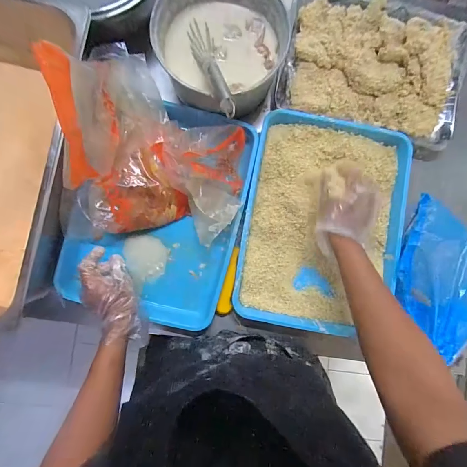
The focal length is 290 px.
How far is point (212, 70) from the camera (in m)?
0.481
